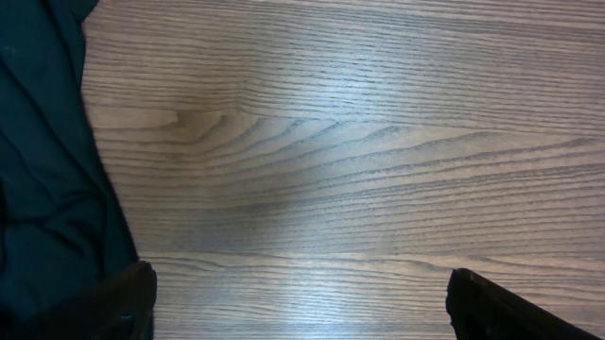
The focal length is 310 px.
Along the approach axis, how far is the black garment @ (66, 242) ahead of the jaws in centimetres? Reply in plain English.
Depth-wise, along the approach, the black garment lies in front of the fingers by 12.7 cm.
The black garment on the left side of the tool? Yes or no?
Yes.
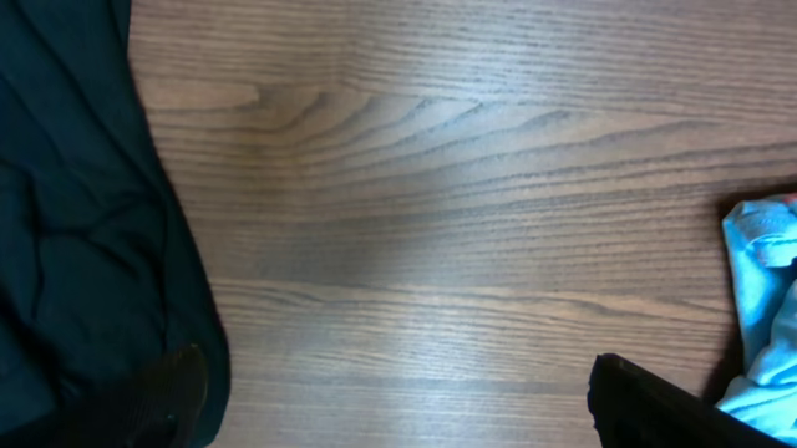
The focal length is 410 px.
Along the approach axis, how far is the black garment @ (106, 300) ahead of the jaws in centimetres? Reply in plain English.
Depth-wise, along the approach, the black garment @ (106, 300) lies in front of the fingers by 13.6 cm.
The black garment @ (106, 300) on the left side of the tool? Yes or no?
Yes.
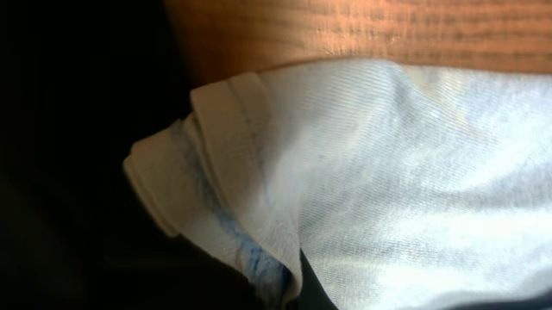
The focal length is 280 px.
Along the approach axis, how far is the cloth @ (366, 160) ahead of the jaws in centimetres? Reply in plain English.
Depth-wise, along the approach, the cloth lies in front of the fingers by 0.7 cm.
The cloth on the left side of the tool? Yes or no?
No.
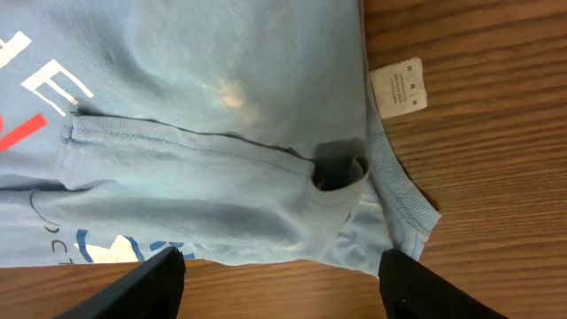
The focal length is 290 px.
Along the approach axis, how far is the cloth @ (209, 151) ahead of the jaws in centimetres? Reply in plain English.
Depth-wise, along the approach, the cloth lies in front of the fingers by 7.2 cm.
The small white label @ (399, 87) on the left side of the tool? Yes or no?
No.
